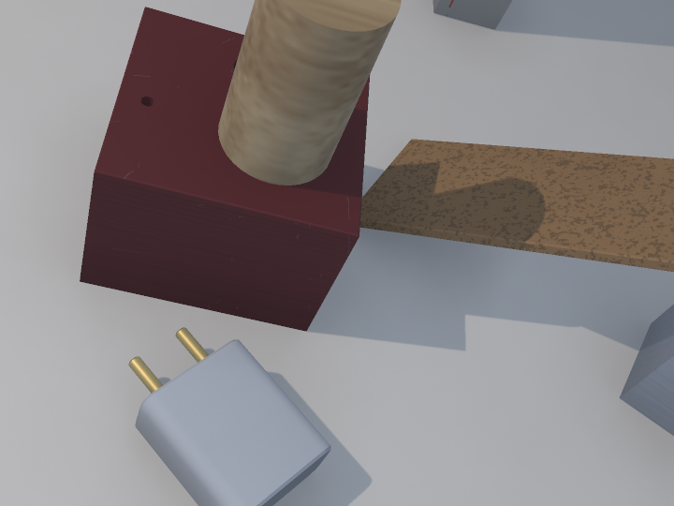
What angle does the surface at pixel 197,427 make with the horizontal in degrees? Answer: 0 deg
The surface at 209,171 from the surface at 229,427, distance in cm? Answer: 8 cm
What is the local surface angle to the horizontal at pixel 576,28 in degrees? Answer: 0 deg
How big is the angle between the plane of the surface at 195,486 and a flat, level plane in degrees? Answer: 90 deg
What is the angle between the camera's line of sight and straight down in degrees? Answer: 39 deg
